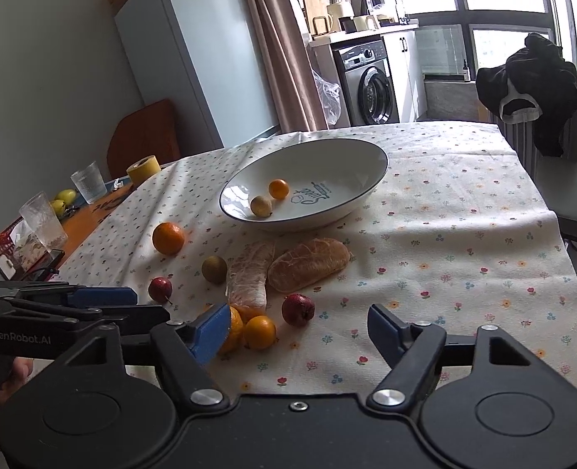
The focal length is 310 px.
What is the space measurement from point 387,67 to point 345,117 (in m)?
0.642

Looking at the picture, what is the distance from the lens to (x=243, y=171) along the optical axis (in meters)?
0.430

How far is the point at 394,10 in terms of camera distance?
2043mm

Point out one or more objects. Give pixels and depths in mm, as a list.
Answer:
- black garment (539, 91): 717 mm
- small orange fruit (260, 332): 218 mm
- yellow tape roll (142, 168): 662 mm
- white bowl (372, 158): 367 mm

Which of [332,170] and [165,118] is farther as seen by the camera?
[165,118]

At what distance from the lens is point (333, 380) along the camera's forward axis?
0.188m

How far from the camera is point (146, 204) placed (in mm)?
557

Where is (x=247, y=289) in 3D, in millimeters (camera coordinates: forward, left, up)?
(256, 35, -46)

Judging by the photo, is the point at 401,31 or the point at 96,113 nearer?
the point at 96,113

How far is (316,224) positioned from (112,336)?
0.246 m

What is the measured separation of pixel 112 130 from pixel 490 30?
2841 millimetres

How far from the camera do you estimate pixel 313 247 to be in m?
0.277

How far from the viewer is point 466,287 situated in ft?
0.694

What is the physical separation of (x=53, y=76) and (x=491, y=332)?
1.633 m

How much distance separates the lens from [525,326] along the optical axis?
164 mm

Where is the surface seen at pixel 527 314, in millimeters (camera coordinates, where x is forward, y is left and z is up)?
(169, -171, -58)

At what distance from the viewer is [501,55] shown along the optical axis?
6.024 feet
